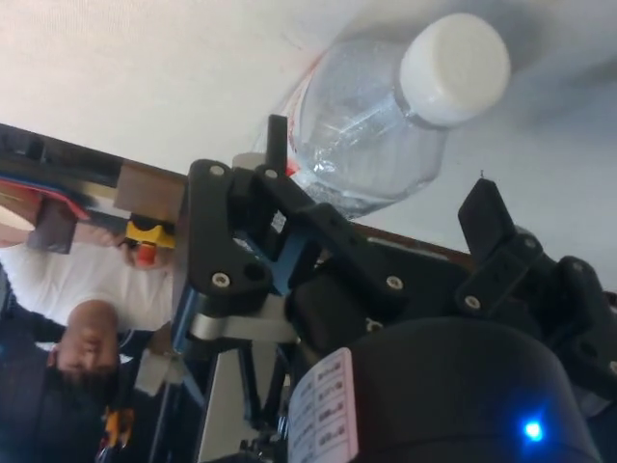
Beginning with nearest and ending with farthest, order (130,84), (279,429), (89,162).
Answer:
(130,84), (279,429), (89,162)

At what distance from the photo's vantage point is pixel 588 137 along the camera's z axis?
0.964ft

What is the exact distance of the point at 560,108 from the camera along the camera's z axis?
27.0cm

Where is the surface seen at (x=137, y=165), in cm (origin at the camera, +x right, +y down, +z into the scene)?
(-21.1, -9.3, 72.0)

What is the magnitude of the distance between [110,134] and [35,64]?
112 millimetres

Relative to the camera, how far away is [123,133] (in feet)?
1.46

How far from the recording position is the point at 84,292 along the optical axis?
171.2cm

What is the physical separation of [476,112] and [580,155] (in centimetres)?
16.1

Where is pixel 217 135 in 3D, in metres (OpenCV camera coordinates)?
(-0.064, -0.074, 0.408)

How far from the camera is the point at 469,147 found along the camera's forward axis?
33.9cm

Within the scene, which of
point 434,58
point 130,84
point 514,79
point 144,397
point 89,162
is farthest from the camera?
point 144,397

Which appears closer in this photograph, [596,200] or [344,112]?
[344,112]

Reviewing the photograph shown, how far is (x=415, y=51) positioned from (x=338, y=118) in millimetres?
46

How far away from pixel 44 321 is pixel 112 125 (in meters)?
1.55

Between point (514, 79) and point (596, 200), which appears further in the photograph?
point (596, 200)

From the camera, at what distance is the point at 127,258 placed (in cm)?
152.8

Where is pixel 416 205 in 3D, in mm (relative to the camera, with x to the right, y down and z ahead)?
(90, -30, 491)

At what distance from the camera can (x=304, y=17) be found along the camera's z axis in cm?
23.8

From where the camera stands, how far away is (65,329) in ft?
5.95

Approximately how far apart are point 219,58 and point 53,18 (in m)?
0.08

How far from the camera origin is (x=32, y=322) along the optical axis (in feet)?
5.88

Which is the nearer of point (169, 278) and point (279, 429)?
point (279, 429)

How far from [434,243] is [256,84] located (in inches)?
14.33
